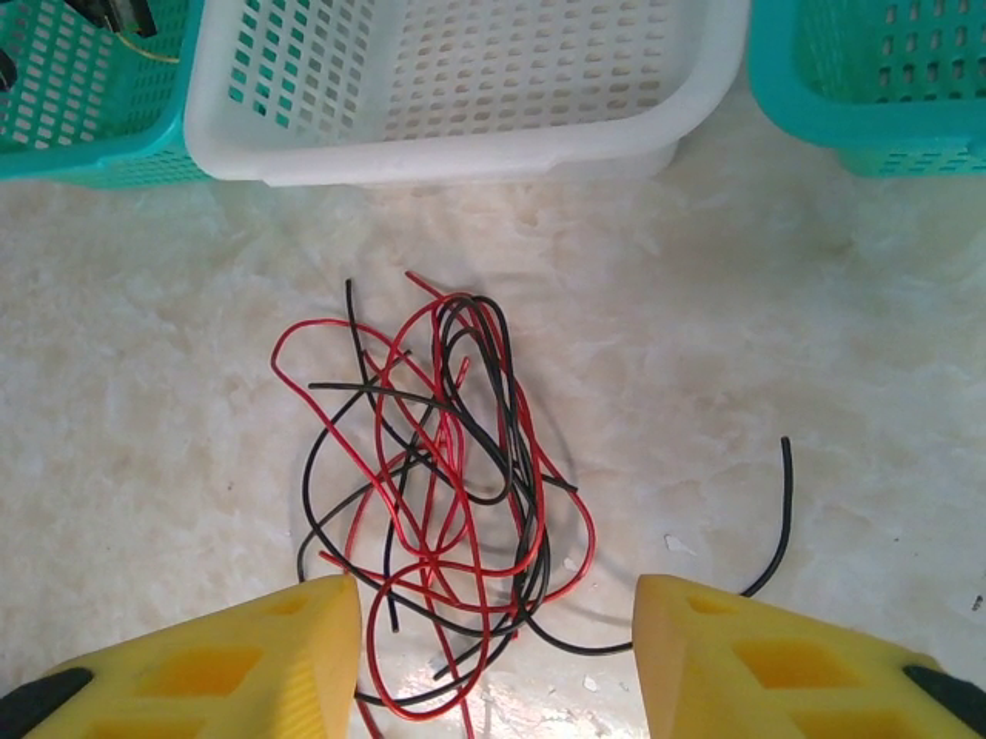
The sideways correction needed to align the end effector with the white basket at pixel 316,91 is 103 mm left.
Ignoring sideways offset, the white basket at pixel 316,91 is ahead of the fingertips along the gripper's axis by 324 mm.
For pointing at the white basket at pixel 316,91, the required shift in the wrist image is up.
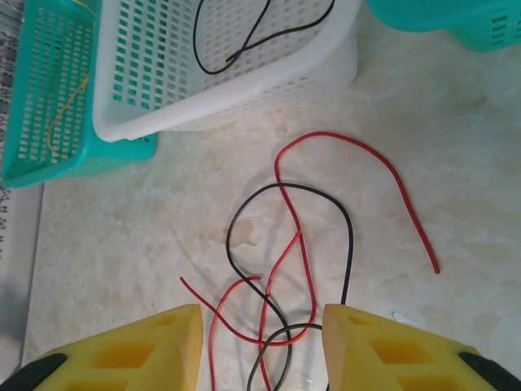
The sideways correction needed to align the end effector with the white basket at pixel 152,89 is 116 mm left.
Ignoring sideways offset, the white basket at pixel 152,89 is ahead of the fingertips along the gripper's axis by 292 mm.
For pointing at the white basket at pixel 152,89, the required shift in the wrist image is up.
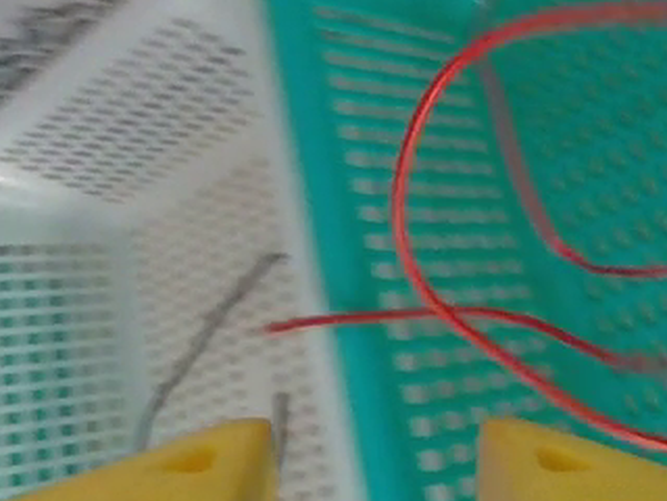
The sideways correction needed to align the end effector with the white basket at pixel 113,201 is 156 mm left.
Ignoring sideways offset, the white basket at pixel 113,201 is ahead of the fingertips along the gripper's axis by 368 mm.
